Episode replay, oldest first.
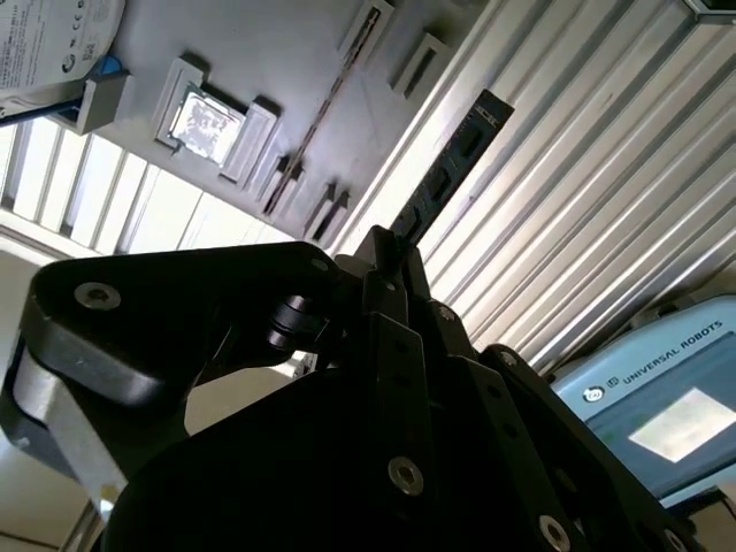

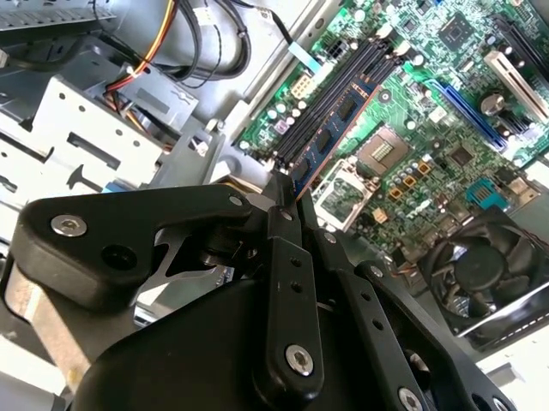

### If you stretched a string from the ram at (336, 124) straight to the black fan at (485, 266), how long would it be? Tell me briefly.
The distance is about 22.9 centimetres.

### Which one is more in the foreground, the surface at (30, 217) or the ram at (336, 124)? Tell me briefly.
The surface at (30, 217), by the look of it.

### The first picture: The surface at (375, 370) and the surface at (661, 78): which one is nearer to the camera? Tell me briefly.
That's the surface at (375, 370).

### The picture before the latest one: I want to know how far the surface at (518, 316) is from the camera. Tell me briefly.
I'd estimate 37.1 centimetres.

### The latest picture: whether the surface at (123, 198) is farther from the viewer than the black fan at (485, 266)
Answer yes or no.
No.

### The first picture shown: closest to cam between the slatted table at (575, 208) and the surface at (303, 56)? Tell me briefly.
Going with the surface at (303, 56).

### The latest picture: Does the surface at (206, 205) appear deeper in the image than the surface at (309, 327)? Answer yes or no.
Yes.

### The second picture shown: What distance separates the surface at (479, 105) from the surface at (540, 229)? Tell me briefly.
Approximately 12.3 centimetres.

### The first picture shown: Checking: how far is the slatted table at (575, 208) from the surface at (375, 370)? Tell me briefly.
Close to 29.0 centimetres.

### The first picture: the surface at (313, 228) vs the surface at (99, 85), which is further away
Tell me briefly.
Probably the surface at (313, 228).

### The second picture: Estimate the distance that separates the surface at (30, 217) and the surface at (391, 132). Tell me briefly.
Best guess: 31.2 centimetres.

